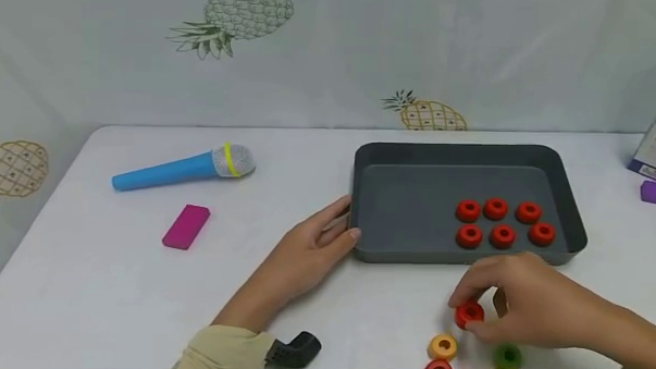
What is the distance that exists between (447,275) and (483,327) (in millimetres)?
141

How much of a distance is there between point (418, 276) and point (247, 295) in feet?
0.630

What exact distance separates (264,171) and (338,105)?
0.143m

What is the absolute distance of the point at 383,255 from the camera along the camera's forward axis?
0.577 metres

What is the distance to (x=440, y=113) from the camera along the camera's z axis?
0.687m

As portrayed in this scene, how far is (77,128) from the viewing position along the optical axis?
73.9cm

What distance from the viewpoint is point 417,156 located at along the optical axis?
63.6cm

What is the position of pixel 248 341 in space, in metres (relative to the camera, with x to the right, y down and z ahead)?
(-0.069, 0.155, 0.463)

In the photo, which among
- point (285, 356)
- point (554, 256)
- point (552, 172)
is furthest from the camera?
point (552, 172)

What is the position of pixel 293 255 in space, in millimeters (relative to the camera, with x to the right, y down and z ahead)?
(-33, 78, 504)

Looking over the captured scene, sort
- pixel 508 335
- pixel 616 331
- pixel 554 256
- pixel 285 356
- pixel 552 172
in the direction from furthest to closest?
pixel 552 172, pixel 554 256, pixel 285 356, pixel 508 335, pixel 616 331

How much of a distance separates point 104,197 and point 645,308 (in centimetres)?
65.5

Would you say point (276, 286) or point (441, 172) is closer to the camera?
point (276, 286)

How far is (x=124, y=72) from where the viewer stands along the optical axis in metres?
0.639

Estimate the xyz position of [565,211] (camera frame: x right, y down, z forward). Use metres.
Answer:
(0.293, 0.038, 0.585)

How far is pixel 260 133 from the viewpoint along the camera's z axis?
73.0 centimetres

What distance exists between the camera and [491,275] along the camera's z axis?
42.2cm

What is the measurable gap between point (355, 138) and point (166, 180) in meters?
0.258

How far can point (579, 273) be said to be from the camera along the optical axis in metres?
0.535

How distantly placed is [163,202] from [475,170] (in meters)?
0.401

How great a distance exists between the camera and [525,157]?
24.85 inches

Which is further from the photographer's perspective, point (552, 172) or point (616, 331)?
point (552, 172)

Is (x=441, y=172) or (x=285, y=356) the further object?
(x=441, y=172)
